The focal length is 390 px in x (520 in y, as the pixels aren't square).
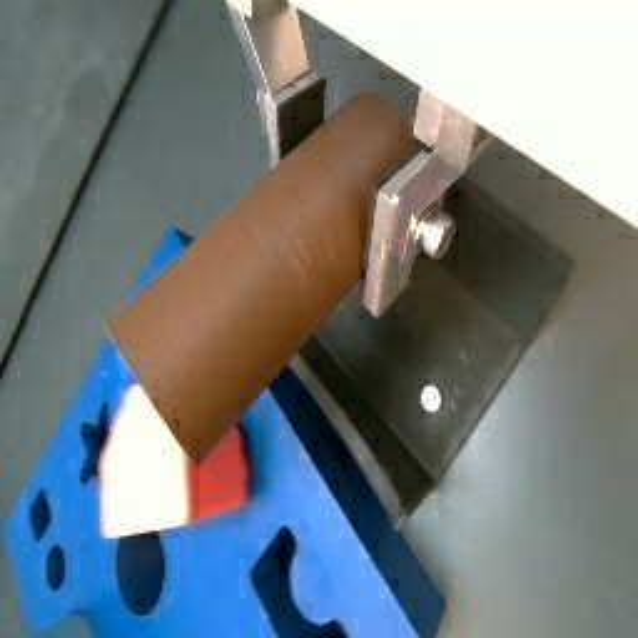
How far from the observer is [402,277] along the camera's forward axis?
0.136m

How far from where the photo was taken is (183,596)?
21.7cm

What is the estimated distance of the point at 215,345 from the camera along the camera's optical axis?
0.109 m

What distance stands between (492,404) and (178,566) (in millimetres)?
186

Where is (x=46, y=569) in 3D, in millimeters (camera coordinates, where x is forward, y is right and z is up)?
(272, -187, -131)

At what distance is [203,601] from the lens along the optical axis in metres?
0.210

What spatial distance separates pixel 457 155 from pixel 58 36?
382 mm

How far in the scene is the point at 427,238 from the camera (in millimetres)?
118

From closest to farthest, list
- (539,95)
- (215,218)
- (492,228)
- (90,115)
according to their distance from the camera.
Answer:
(539,95) → (492,228) → (215,218) → (90,115)

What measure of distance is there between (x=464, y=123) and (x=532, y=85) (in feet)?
0.148

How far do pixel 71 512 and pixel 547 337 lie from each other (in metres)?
0.308

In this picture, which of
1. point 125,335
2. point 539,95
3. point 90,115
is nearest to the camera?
point 539,95

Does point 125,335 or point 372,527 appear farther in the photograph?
point 372,527

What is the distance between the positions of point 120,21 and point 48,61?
0.069 meters

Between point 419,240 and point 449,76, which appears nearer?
point 449,76

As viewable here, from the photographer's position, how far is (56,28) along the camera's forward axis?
1.111 feet

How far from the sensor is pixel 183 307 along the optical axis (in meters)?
0.109

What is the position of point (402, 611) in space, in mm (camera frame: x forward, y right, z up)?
(165, 39, -93)

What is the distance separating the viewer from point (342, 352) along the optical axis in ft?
0.775

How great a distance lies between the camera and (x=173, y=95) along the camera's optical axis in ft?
1.122

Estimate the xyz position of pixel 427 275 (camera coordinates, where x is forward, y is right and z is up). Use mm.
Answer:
(219, 65, 20)

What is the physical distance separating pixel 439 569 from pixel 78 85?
1.352 feet

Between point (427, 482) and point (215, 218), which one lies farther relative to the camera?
point (215, 218)
